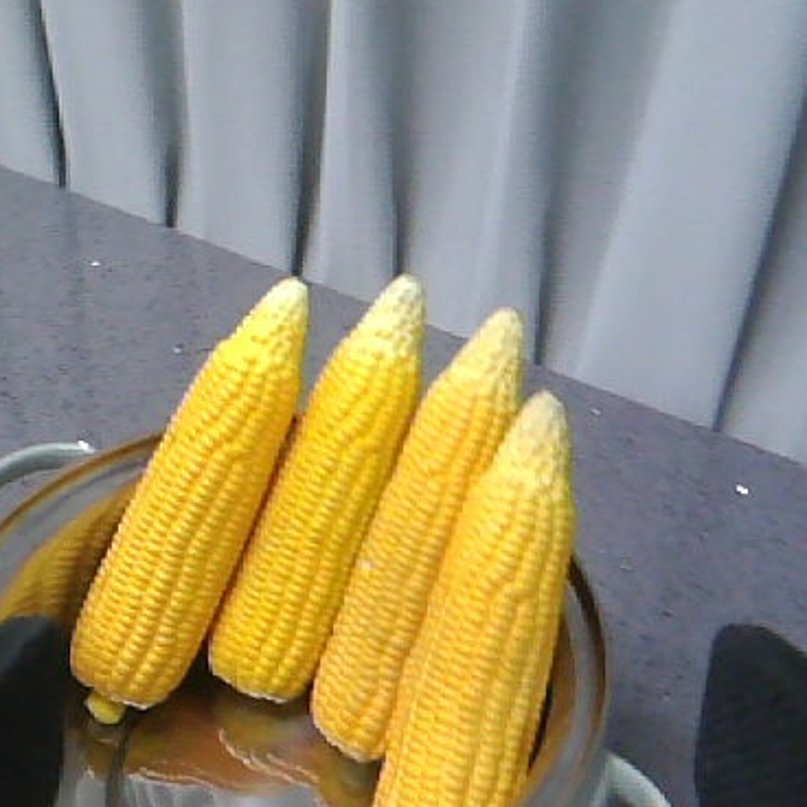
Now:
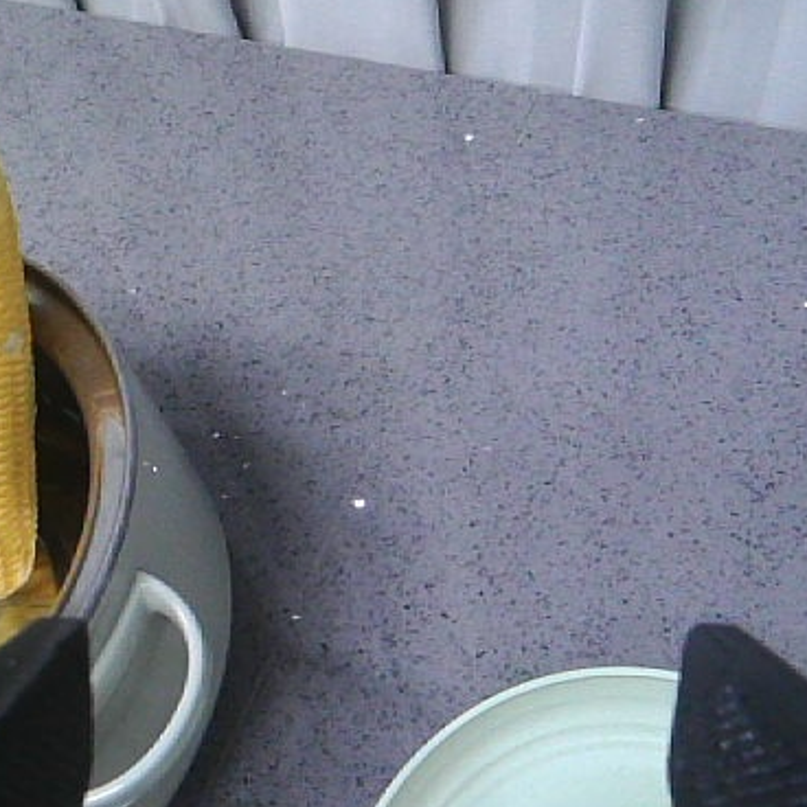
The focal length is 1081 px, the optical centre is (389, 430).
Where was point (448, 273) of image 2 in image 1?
[729, 577]
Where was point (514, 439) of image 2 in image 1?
hidden
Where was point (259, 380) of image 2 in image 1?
hidden
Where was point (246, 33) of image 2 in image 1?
[535, 353]
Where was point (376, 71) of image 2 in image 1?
[651, 403]
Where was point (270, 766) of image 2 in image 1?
out of view
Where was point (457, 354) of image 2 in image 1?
hidden
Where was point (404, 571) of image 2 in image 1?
out of view
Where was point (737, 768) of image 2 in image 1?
on the gripper
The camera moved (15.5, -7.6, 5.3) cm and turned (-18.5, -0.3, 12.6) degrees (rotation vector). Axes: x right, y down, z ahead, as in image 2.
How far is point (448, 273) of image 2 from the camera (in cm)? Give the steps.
Match in image 1: (729, 577)
Lens distortion: small
With the camera's turn undone = (729, 577) rotated by (18.5, 0.3, -12.6) degrees = (727, 146)
Parallax in x = 727 - 448 = 279 px
Pixels from centre = 727 - 389 = 338 px
Depth = (focal length · move right - pixels from centre · move ahead) / parallax = (1081 · 15.5 - 338 · 5.3) / 279 = (16755.5 - 1791.4) / 279 = 14964.1 / 279 = 53.6 cm
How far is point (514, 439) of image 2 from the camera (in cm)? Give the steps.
Match in image 1: hidden, so can't triangulate
Depth by eye ≈ 47.7 cm
